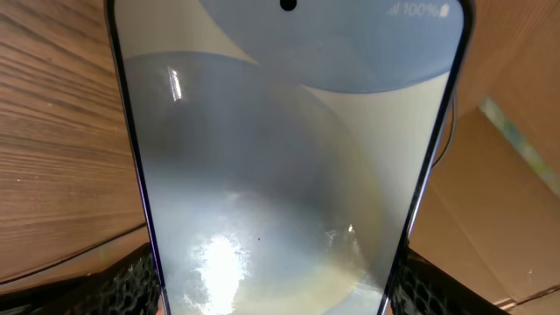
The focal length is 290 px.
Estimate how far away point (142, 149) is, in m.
0.073
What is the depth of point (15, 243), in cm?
24.9
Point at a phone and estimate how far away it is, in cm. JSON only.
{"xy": [286, 93], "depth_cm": 6.6}
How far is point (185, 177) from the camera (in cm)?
7.6
